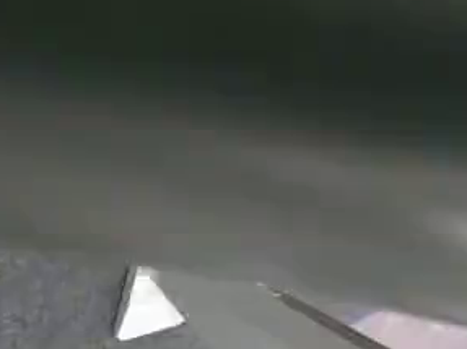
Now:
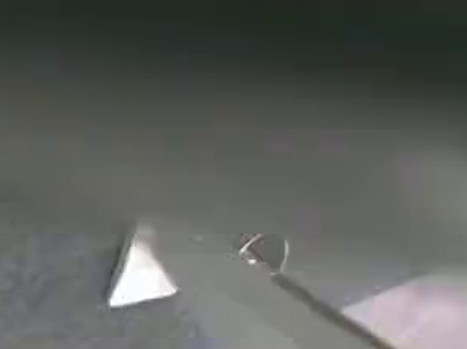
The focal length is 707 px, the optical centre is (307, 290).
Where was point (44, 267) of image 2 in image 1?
[49, 306]
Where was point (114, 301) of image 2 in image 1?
[122, 335]
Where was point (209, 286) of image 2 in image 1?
[217, 311]
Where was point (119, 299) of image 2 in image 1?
[127, 333]
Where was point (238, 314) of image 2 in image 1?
[248, 337]
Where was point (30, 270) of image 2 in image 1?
[35, 311]
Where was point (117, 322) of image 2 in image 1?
out of view
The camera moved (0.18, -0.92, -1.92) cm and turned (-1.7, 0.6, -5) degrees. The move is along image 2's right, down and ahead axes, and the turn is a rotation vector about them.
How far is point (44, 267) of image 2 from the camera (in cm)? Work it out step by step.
In image 1: (49, 306)
Lens distortion: small
Corrected for the turn = (49, 306) rotated by (1.7, -0.6, 5) degrees = (41, 262)
Parallax in y = 262 − 267 = -5 px, too small to triangulate
Depth ≈ 167.6 cm
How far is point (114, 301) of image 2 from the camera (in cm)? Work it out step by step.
In image 1: (122, 335)
Lens distortion: small
Corrected for the turn = (122, 335) rotated by (1.7, -0.6, 5) degrees = (112, 297)
Parallax in y = 297 − 301 = -4 px, too small to triangulate
Depth ≈ 188.5 cm
